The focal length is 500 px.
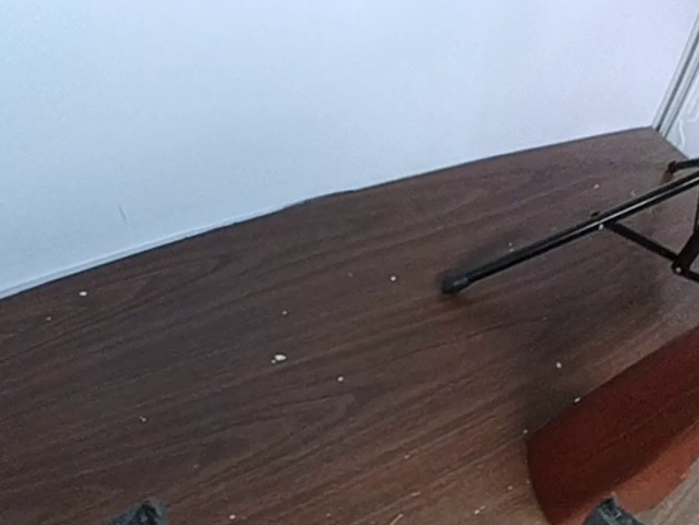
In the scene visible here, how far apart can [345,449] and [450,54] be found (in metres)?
0.411

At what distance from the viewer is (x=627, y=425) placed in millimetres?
276

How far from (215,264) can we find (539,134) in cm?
47.3

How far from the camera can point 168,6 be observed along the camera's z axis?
0.358m

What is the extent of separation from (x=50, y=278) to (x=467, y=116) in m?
0.508

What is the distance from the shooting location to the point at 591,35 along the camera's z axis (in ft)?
1.865

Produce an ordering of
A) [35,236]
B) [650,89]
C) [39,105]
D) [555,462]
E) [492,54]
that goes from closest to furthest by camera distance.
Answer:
[555,462], [39,105], [35,236], [492,54], [650,89]

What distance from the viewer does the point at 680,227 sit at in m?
0.563

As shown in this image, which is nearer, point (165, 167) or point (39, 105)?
point (39, 105)

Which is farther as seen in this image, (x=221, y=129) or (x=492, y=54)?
(x=492, y=54)

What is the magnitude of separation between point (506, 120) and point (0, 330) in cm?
63.8

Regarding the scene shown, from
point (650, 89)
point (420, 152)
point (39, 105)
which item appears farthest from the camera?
point (650, 89)

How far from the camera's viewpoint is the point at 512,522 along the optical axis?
327 millimetres

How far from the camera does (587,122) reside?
27.15 inches

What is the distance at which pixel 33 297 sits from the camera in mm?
450

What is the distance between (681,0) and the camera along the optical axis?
0.582 meters

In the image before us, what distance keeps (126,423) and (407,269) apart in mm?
296

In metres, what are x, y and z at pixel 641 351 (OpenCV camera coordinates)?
(0.286, 0.086, 0.433)

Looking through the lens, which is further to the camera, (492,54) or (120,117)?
(492,54)

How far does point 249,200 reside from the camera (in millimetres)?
534

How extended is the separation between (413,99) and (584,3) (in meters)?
0.264

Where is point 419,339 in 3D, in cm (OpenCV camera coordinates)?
(6.1, 6.8, 43.8)

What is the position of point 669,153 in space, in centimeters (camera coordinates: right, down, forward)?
(51.1, -17.9, 68.5)
